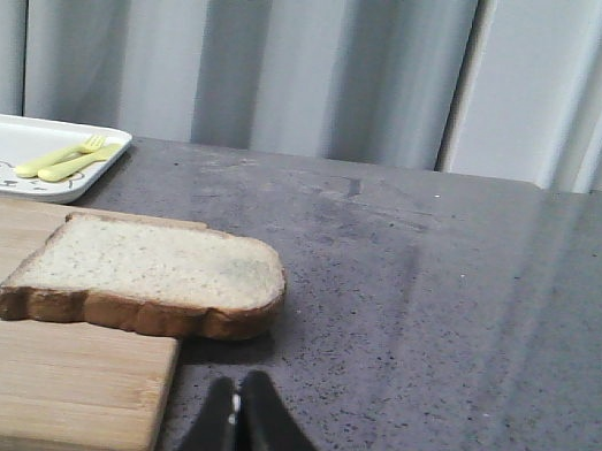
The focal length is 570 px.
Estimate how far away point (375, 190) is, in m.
0.631
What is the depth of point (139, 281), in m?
0.292
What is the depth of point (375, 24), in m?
0.710
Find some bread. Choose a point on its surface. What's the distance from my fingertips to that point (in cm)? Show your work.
Where the fingertips would meet: pixel (249, 418), depth ≈ 11.7 cm
Bread: pixel (152, 277), depth ≈ 29.7 cm
Forward = object depth − fingertip depth = 29.7 − 11.7 = 18.0 cm
Right of the fingertips ≈ -4.6 cm
Down from the fingertips ≈ -2.4 cm
Distance = √(forward² + right² + down²) = √(18.0² + (-4.6)² + (-2.4)²) = 18.7 cm
